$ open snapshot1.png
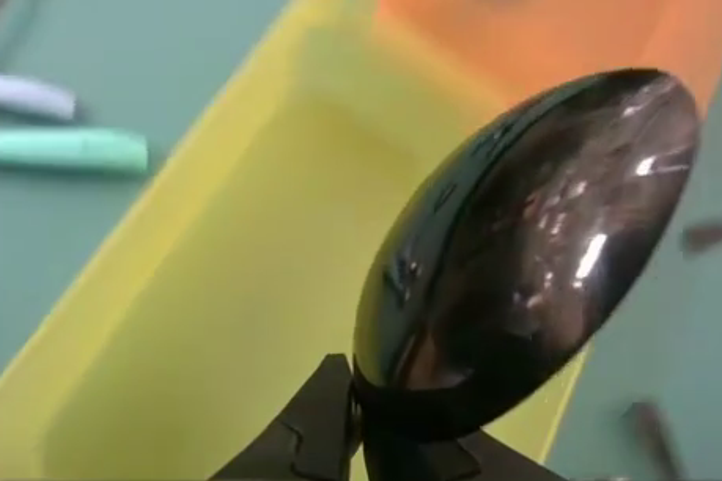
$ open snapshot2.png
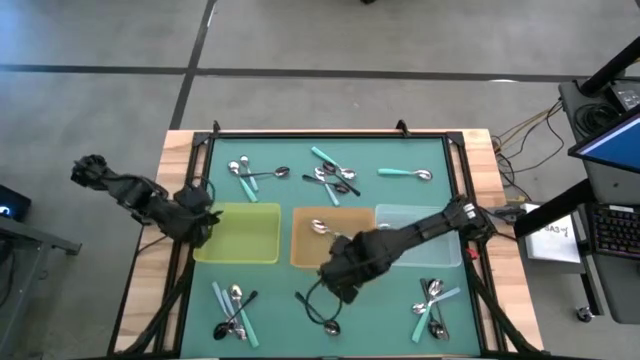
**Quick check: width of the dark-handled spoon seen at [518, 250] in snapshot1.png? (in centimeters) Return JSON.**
{"result_cm": 3.2}

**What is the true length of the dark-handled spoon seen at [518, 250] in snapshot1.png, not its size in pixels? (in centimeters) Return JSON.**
{"result_cm": 6.2}

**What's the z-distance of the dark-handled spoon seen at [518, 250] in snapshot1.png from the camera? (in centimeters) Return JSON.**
{"result_cm": 6.4}

